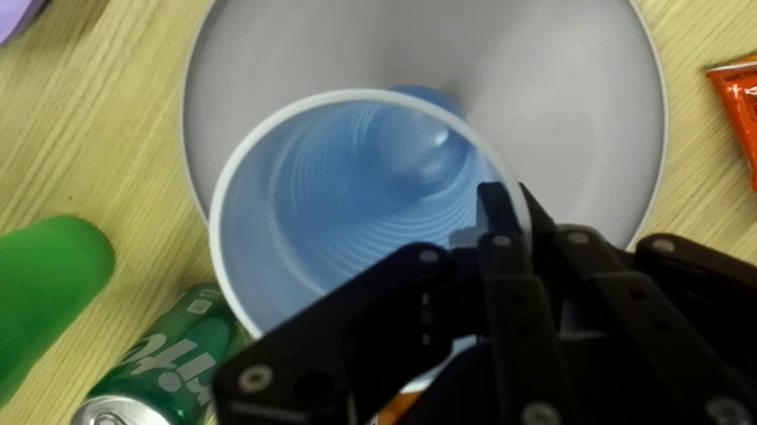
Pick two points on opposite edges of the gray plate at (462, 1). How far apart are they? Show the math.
True size: about 25.4 cm
Opposite edges: (195, 49), (662, 85)
Size in pixels = sqrt((662 - 195)^2 + (85 - 49)^2) = 468 px
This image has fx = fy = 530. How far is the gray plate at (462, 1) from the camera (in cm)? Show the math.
Depth = focal length * true size / size in pixels = 530 * 25.4 / 468 = 28.8 cm
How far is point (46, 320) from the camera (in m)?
0.265
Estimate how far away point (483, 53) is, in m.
0.285
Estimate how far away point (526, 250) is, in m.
0.124
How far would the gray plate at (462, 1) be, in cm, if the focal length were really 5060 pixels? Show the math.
Depth = focal length * true size / size in pixels = 5060 * 25.4 / 468 = 274.6 cm
